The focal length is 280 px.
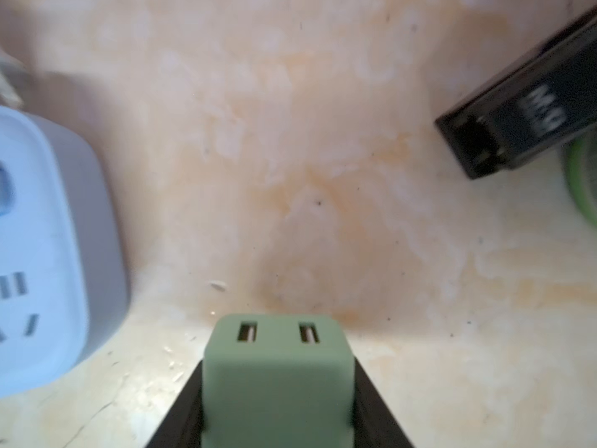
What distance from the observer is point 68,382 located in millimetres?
122

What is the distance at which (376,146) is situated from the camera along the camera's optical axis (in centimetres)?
12.8

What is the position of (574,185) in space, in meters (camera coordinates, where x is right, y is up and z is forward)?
(0.116, 0.015, 0.132)

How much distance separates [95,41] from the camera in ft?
0.38

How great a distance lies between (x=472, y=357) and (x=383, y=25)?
5.61 inches

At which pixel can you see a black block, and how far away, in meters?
(560, 87), 0.095 meters

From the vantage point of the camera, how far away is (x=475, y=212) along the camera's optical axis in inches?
5.21

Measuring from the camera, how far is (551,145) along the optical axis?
0.10 meters

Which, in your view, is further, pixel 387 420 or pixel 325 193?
pixel 325 193

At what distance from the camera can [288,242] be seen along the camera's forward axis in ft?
0.42

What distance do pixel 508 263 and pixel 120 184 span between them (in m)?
0.18

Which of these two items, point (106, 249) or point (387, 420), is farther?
point (106, 249)

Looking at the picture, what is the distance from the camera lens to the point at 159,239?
0.400 ft

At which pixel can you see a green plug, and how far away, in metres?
(276,389), 0.072 metres

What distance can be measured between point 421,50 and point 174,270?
0.466 feet

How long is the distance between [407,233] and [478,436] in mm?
91

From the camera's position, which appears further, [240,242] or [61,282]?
[240,242]

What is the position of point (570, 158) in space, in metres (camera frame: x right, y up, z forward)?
(0.114, 0.026, 0.131)

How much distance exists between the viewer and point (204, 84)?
120 mm
